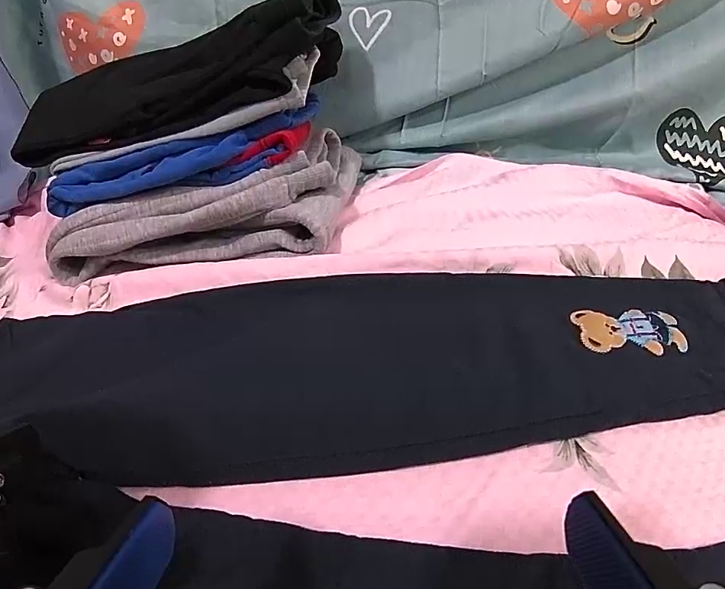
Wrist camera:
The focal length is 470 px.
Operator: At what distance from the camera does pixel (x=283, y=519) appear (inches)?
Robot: about 7 in
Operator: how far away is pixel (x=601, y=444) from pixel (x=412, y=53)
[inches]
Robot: about 16 in
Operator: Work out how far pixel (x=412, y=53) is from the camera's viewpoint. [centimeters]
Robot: about 44 cm
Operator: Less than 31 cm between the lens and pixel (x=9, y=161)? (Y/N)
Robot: N
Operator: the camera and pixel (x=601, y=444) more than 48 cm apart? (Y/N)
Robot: N
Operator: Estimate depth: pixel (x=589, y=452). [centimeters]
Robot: about 20 cm
